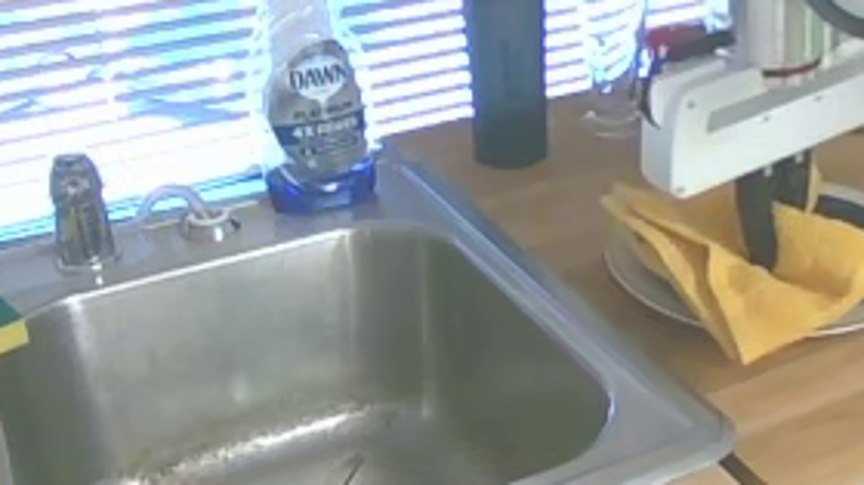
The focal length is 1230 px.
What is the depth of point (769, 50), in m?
0.76
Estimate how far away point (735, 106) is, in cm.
78.3
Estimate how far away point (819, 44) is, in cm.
76.4
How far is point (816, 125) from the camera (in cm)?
82.8
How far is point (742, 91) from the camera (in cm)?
77.8
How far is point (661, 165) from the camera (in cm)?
77.4
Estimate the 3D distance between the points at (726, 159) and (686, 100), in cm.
6.0
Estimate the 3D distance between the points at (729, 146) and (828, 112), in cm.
8.7
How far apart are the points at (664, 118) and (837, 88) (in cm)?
14.0
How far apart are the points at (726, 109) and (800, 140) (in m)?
0.07
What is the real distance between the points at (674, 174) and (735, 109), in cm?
5.9
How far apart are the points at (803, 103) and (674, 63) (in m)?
0.11
